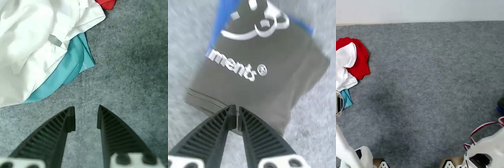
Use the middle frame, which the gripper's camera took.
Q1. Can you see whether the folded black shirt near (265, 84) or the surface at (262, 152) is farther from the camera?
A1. the folded black shirt near (265, 84)

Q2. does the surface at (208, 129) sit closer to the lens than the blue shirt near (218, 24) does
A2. yes

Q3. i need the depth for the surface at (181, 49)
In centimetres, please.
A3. 23.0 centimetres

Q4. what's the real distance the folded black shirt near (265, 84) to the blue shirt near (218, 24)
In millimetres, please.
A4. 104 millimetres

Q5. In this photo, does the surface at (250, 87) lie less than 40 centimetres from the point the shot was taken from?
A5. yes

